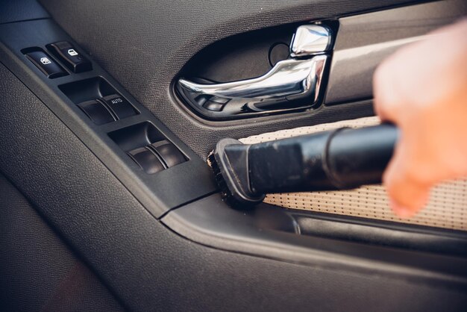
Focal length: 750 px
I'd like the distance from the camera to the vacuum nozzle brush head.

Approx. 23.0 inches.

